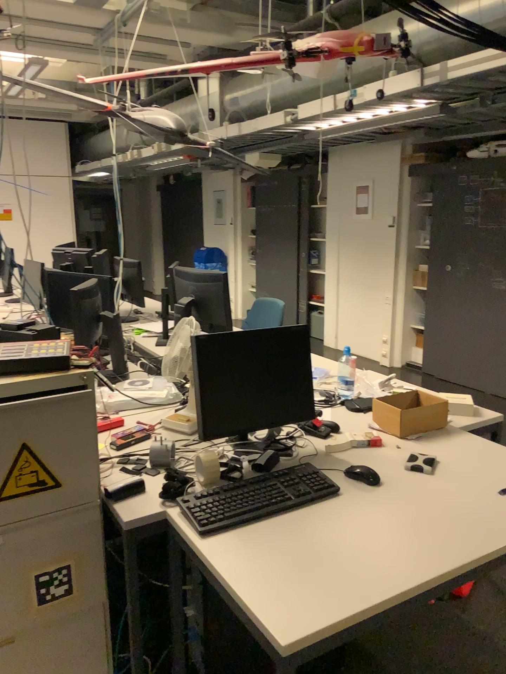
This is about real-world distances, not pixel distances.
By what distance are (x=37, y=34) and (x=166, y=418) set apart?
3089mm

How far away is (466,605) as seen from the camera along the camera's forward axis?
222cm

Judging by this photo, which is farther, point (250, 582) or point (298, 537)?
point (298, 537)

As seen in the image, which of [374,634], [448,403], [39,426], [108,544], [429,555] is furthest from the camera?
[448,403]

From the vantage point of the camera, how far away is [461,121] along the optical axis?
347 centimetres

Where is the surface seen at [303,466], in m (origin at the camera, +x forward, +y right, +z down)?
(1.81, 0.17, 0.44)

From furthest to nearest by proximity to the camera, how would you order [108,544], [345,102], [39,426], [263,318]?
[263,318] → [345,102] → [108,544] → [39,426]

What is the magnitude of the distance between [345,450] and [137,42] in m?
3.06

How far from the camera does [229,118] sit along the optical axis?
14.0 feet

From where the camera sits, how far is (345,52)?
1.87 m

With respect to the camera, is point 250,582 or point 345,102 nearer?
point 250,582

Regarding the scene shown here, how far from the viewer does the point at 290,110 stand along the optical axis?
3.83m

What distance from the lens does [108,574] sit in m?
1.79

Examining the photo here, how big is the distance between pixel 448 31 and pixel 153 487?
1797 millimetres

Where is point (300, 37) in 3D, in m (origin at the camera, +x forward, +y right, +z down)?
(1.97, 0.17, -1.03)

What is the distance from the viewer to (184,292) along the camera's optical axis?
3.11 metres

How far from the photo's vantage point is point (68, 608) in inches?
64.6

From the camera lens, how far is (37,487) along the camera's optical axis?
1520mm

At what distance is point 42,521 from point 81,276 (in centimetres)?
199

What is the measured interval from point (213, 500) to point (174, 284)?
5.98 ft

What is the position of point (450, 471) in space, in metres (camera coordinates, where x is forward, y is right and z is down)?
(1.79, 0.63, 0.45)

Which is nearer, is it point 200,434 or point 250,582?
point 250,582

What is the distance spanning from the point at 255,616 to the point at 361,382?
1.70m
